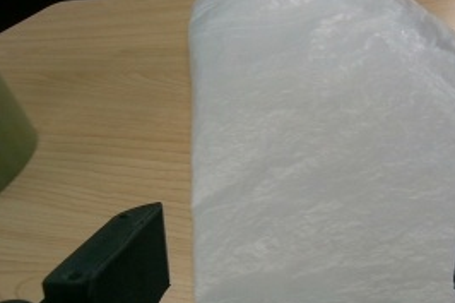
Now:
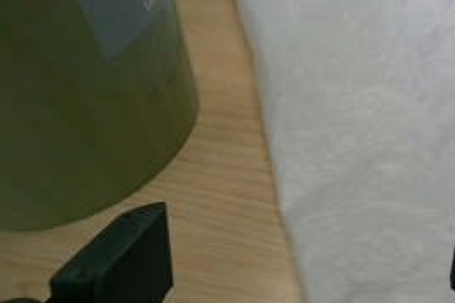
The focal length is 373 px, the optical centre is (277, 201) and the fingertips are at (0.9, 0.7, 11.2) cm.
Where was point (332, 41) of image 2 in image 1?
[256, 79]
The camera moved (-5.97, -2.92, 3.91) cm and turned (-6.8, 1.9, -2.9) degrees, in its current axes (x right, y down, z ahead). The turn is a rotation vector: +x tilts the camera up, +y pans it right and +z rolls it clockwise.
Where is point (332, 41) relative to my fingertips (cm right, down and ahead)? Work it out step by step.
Match in image 1: (256, 79)
Lens distortion: small
Without the rotation = (256, 79) rotated by (6.8, -1.9, 2.9) degrees = (250, 26)
Shift in x = 250 - 332 = -82 px
Pixels from centre = 250 - 277 = -27 px
Depth = (focal length * move right - pixels from centre * move ahead) / shift = (373 * (-5.97) - (-27) * 3.91) / (-82) = (-2226.81 - (-105.57)) / (-82) = -2121.24 / (-82) = 25.9 cm
Right of the camera = (x - centre x) * depth / focal length = (332 - 277) * 25.9 / 373 = 3.8 cm
Down from the camera = (y - centre y) * depth / focal length = (41 - 201) * 25.9 / 373 = -11.1 cm
Offset = (right, down, depth) - fingertips = (3.8, -11.1, 25.9) - (0.9, 0.7, 11.2) = (2.9, -11.8, 14.7) cm
Between the fingers? no
